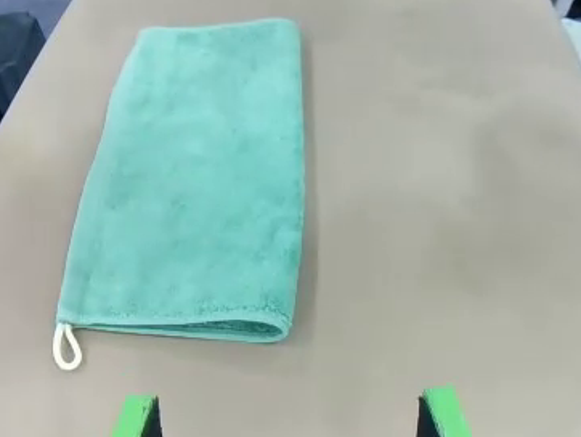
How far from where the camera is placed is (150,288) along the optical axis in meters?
0.404

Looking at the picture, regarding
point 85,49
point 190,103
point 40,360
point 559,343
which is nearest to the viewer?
point 40,360

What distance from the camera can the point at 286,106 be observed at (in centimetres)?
51.7

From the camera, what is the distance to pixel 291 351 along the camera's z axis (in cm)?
38.5

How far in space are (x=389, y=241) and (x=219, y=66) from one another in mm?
245

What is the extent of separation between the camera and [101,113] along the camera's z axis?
51.1cm

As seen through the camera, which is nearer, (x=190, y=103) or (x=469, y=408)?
(x=469, y=408)

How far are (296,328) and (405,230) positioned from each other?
4.84 inches

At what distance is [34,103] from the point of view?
517 millimetres

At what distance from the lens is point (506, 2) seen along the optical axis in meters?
0.682

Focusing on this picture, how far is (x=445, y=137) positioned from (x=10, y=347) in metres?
0.404

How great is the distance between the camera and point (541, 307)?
418mm

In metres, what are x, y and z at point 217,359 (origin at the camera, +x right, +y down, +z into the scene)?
(-0.049, 0.093, 0.377)

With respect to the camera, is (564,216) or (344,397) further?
(564,216)

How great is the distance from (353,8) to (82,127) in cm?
33.2

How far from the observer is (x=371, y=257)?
434 millimetres

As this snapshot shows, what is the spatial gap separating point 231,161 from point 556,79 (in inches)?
14.91

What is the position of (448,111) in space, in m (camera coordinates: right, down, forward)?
(0.151, -0.104, 0.540)

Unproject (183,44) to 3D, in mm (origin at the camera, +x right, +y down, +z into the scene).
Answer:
(-108, -178, 570)

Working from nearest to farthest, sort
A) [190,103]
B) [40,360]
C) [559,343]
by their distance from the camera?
[40,360] → [559,343] → [190,103]

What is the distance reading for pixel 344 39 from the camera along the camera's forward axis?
1.956ft

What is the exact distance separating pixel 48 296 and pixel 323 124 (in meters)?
0.275

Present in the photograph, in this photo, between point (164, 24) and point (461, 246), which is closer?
point (461, 246)
